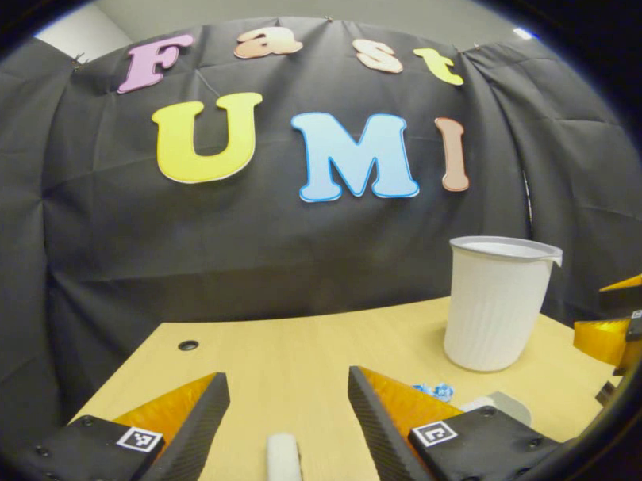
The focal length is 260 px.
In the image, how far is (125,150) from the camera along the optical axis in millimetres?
585

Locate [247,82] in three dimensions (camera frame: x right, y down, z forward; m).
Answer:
(-0.219, -0.619, 0.676)

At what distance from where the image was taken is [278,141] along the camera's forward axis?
0.710 meters

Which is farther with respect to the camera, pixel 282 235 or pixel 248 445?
pixel 282 235

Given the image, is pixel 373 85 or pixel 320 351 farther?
pixel 373 85

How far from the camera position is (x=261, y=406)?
12.94 inches

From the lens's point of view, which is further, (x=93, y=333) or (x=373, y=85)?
(x=373, y=85)

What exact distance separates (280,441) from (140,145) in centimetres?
90.9

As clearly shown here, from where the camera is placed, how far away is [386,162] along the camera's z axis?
0.774 m

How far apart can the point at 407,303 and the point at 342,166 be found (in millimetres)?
560

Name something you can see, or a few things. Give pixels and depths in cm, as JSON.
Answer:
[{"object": "table", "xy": [283, 359], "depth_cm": 48.6}]

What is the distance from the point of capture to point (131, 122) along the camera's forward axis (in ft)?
1.909

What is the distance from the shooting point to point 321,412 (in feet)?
1.056

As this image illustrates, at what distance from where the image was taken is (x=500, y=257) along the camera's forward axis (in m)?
0.354

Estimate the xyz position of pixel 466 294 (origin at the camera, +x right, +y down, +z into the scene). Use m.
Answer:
(0.284, 0.109, 0.423)

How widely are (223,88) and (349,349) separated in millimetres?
952

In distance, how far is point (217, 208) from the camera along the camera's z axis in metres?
0.673

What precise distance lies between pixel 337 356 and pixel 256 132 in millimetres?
724
